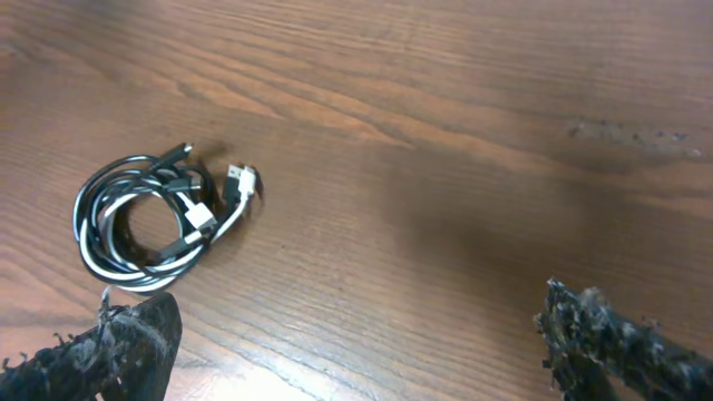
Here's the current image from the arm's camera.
Which is nearer to us in this shot, the spot at (x=432, y=82) or the spot at (x=460, y=357)?

The spot at (x=460, y=357)

Quick one: the spot at (x=607, y=233) nearer the lens than the spot at (x=458, y=101)? Answer yes or no.

Yes

Say which is nearer to the lens: the spot at (x=133, y=159) or the spot at (x=150, y=360).

The spot at (x=150, y=360)

Depth to the spot at (x=506, y=72), please.

10.5 in

